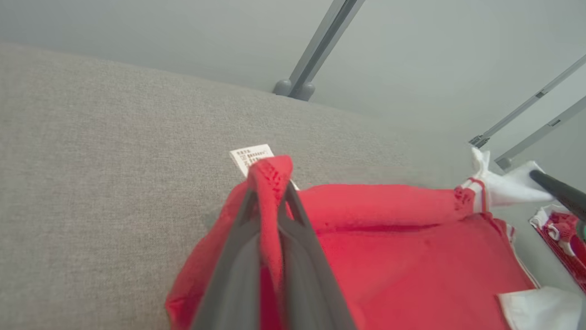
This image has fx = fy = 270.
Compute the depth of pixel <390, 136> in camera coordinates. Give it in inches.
16.1in

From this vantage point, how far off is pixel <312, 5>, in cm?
52.2cm

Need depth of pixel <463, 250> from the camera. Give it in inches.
11.5in

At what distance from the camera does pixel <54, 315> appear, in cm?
11.6cm

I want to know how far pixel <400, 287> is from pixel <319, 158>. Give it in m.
0.132m

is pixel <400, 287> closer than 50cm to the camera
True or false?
True

